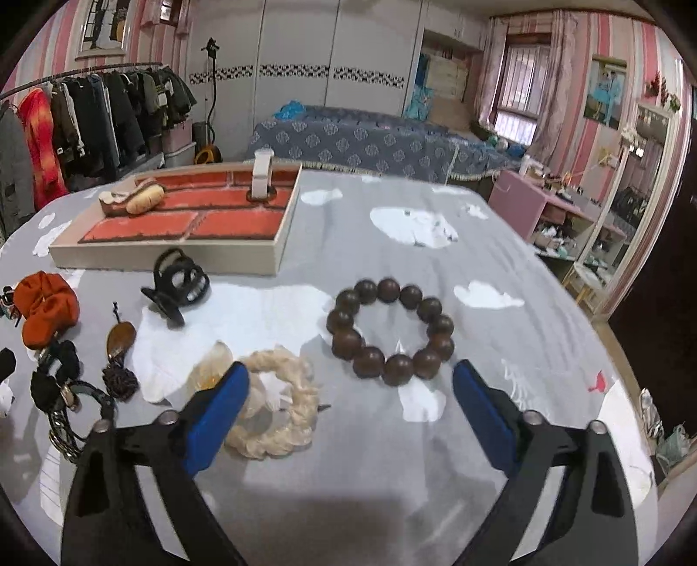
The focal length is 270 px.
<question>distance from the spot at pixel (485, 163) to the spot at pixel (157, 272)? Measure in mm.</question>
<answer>Around 1934 mm, point to point.</answer>
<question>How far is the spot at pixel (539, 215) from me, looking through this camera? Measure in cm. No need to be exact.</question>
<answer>I'd estimate 128 cm.</answer>
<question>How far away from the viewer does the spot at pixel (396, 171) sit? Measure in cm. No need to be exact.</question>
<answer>155 cm, roughly.</answer>
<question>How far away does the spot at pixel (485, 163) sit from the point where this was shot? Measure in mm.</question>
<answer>Its depth is about 1537 mm.</answer>
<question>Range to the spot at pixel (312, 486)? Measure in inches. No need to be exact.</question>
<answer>Looks like 4 in.</answer>
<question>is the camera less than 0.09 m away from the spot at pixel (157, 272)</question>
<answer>No</answer>
